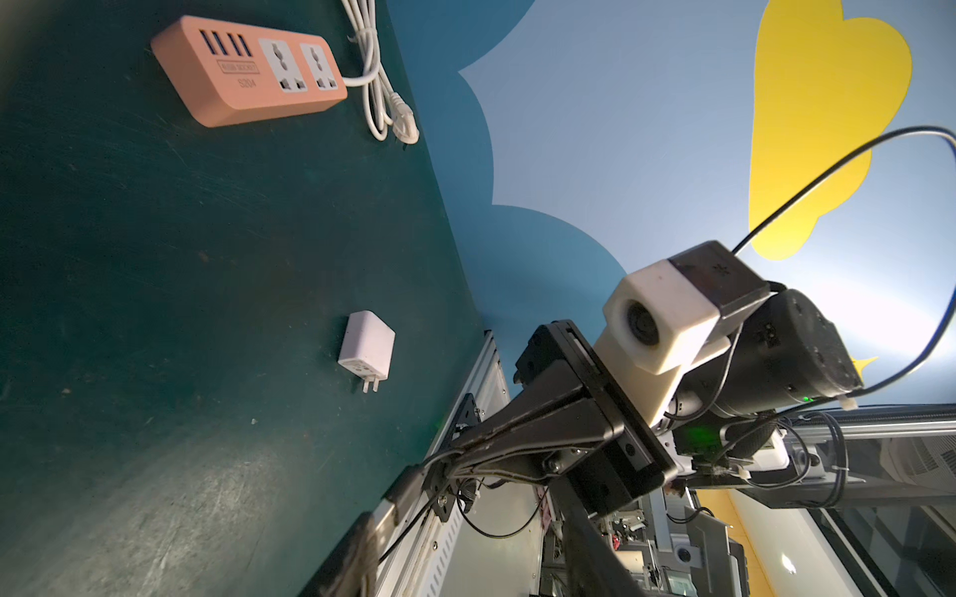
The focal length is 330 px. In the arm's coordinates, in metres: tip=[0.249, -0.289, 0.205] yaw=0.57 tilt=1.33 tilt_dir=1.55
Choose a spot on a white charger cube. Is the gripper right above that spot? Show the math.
White charger cube: pixel (363, 355)
Spot straight below the gripper: (115, 510)
Gap right in the image: about 0.127 m
Gap up in the image: about 0.116 m
Image right, in the arm's axes = (cos(yaw), sin(yaw)) = (cos(0.57), sin(0.57)) = (0.842, 0.540)
Image up, in the arm's axes = (-sin(yaw), cos(yaw)) = (-0.540, 0.842)
Move = gap right * image right + gap up * image up = 0.127 * (0.842, 0.540) + 0.116 * (-0.540, 0.842) = (0.044, 0.166) m
Target = tip + move = (0.249, -0.289) + (0.044, 0.166) = (0.293, -0.123) m
Length of the move = sqrt(0.044^2 + 0.166^2) = 0.172 m
Lined up (within 0.02 m)? 0.172 >= 0.02, so no
